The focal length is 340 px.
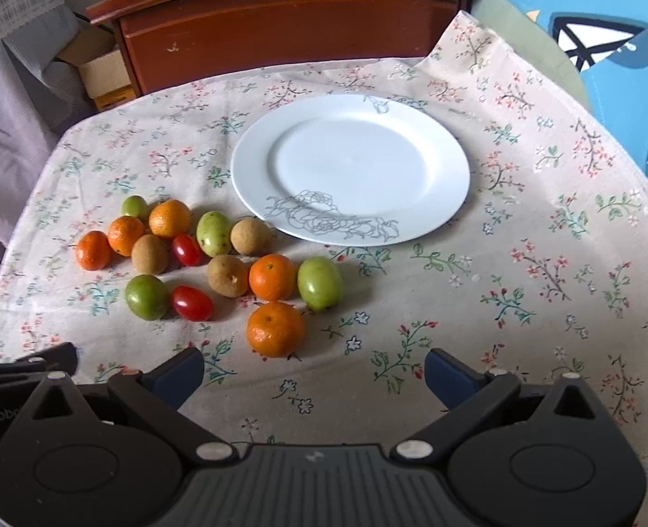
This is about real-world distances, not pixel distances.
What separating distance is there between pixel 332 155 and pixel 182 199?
13.7 cm

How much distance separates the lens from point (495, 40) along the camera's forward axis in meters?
0.304

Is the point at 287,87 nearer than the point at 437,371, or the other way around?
the point at 437,371

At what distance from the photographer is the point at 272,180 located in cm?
27.0

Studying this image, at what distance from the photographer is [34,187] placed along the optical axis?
0.449 m

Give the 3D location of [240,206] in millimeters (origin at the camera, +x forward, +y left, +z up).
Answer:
(264, 66, 46)

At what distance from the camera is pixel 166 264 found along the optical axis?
0.742ft

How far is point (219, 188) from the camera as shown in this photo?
0.915 ft

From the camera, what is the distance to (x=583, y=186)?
228 millimetres

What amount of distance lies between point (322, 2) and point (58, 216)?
0.381 metres

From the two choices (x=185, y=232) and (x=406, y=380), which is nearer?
(x=406, y=380)

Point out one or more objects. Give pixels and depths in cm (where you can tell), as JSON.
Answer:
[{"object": "blue cushion", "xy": [629, 55]}, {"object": "dark wooden headboard", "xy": [291, 23], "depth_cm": 33.7}, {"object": "floral tablecloth", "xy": [524, 284], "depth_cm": 21.8}, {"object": "white plate", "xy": [442, 170], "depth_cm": 27.2}]

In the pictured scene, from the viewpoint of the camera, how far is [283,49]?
0.366m

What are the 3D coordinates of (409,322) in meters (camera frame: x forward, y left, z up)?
(0.205, -0.054, -0.036)

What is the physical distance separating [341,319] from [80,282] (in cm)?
21.1

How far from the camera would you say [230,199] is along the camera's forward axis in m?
0.269

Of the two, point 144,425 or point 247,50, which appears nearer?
point 144,425

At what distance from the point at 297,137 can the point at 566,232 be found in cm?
26.3
